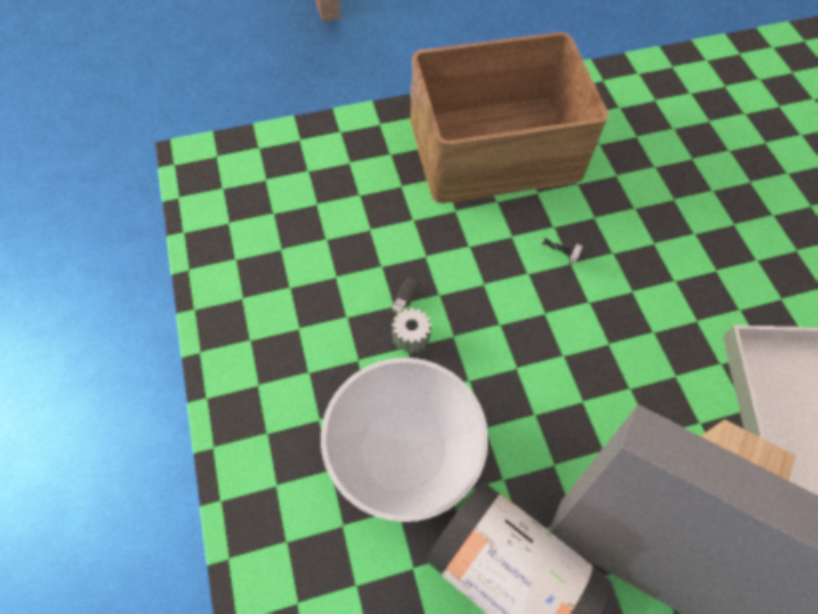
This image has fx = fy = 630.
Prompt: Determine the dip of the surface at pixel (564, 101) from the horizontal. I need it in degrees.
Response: 90

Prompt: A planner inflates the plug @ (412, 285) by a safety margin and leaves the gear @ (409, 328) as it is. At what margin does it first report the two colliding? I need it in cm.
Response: 0.5

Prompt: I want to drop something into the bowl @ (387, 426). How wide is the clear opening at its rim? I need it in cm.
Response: 11.5

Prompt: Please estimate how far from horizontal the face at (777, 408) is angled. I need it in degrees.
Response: 0

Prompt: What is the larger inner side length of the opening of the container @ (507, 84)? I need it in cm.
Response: 14.9

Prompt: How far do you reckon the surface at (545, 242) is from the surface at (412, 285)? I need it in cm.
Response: 13.1

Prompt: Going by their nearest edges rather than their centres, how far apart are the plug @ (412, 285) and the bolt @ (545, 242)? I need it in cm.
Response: 12.1

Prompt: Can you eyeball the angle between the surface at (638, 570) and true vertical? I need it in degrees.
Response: 13

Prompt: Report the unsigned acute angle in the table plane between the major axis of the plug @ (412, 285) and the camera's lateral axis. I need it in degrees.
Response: 63

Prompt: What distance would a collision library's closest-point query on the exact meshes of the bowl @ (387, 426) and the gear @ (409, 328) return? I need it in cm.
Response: 2.7

